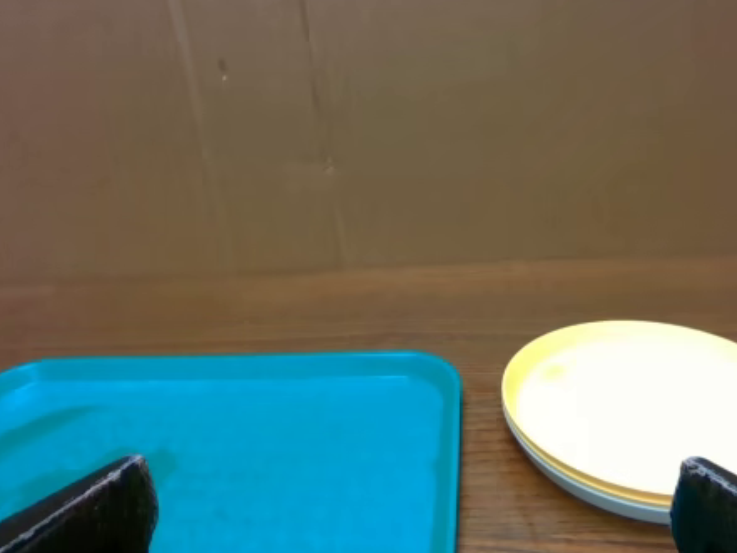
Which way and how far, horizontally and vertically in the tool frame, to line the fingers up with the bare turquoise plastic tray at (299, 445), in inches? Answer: 3.1 inches to the left / 7.3 inches down
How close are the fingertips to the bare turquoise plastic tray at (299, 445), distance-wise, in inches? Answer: approximately 11.9 inches
